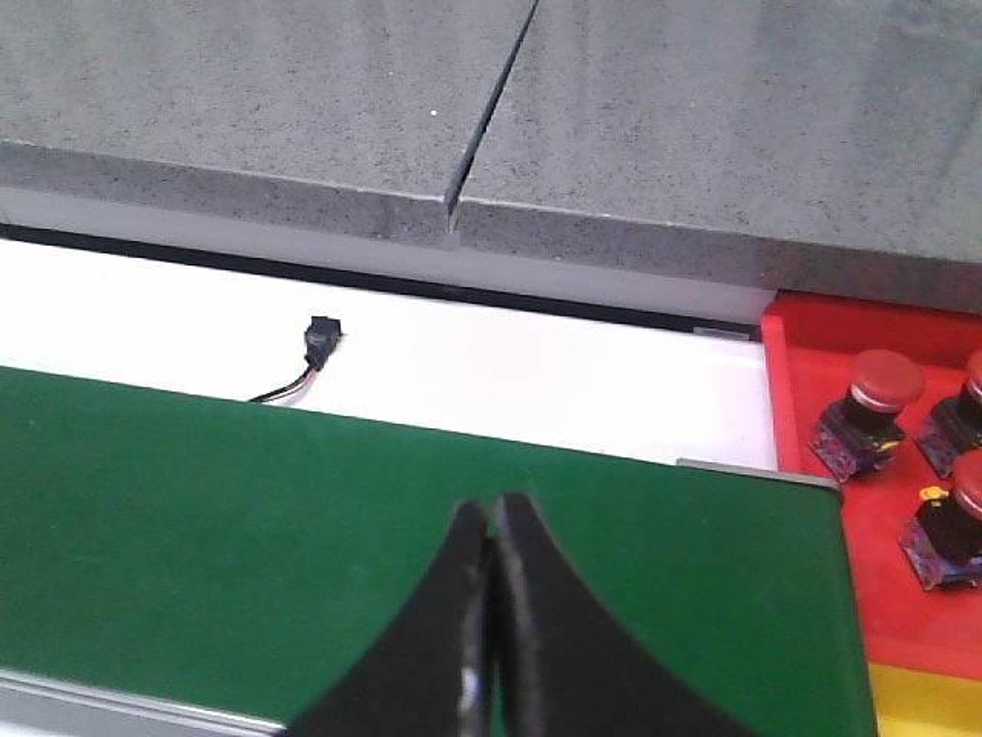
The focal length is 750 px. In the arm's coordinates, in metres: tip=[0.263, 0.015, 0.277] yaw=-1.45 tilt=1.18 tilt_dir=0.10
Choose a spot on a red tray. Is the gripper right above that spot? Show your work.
Red tray: pixel (922, 630)
Where the gripper would land: below the picture
Error right in the picture ≈ 0.217 m
Error up in the picture ≈ 0.120 m
Picture right, in the arm's axes = (cos(yaw), sin(yaw)) = (cos(-1.45), sin(-1.45)) = (0.121, -0.993)
Picture up, in the arm's axes = (-sin(yaw), cos(yaw)) = (0.993, 0.121)
Move = error right · picture right + error up · picture up = 0.217 · (0.121, -0.993) + 0.120 · (0.993, 0.121) = (0.145, -0.201) m
New position = tip + move = (0.263, 0.015) + (0.145, -0.201) = (0.408, -0.186) m
Distance to move = √(0.145² + (-0.201)²) = 0.248 m
Lined up (within 0.02 m)? 0.248 ≥ 0.02, so no
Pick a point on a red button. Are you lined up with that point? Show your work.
Red button: pixel (887, 376)
Where the gripper would land: below the picture
Error right in the picture ≈ 0.210 m
Error up in the picture ≈ 0.219 m
Picture right, in the arm's axes = (cos(yaw), sin(yaw)) = (cos(-1.45), sin(-1.45)) = (0.121, -0.993)
Picture up, in the arm's axes = (-sin(yaw), cos(yaw)) = (0.993, 0.121)
Move = error right · picture right + error up · picture up = 0.210 · (0.121, -0.993) + 0.219 · (0.993, 0.121) = (0.243, -0.182) m
New position = tip + move = (0.263, 0.015) + (0.243, -0.182) = (0.506, -0.167) m
Distance to move = √(0.243² + (-0.182)²) = 0.304 m
Lined up (within 0.02 m)? 0.304 ≥ 0.02, so no
